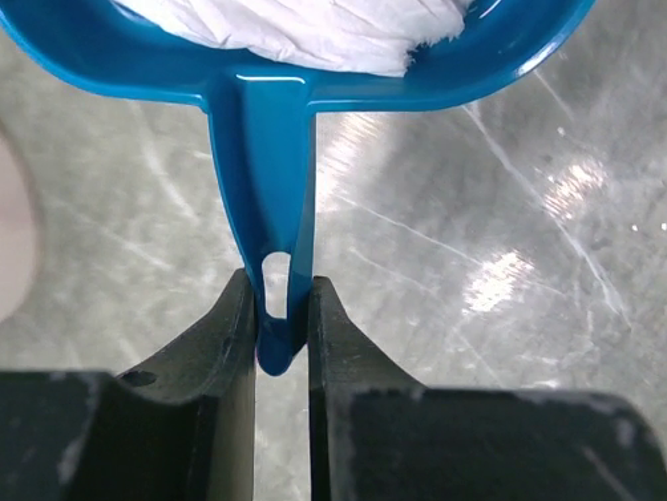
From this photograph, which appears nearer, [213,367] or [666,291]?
[213,367]

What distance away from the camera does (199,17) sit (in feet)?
0.328

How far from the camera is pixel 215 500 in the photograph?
0.242ft

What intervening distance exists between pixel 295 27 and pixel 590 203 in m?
0.168

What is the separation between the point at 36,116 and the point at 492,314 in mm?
255

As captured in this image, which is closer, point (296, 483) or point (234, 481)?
point (234, 481)

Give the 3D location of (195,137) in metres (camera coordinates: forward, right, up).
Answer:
(0.251, -0.068, 0.055)

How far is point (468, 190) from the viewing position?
0.228 m

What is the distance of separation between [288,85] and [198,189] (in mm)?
168

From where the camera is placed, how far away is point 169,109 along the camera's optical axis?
249 mm

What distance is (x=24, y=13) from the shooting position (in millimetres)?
98

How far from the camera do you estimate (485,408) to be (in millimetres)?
35

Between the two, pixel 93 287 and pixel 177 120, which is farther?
pixel 93 287

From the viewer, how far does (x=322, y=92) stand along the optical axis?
0.099 m

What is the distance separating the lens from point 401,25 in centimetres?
9.4

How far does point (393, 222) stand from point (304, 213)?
4.99 inches

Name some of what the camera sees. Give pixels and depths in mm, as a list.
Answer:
- table (526, 237): 229 mm
- blue dustpan (287, 64): 103 mm

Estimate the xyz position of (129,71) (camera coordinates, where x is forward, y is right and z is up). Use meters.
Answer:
(0.105, -0.043, 0.037)
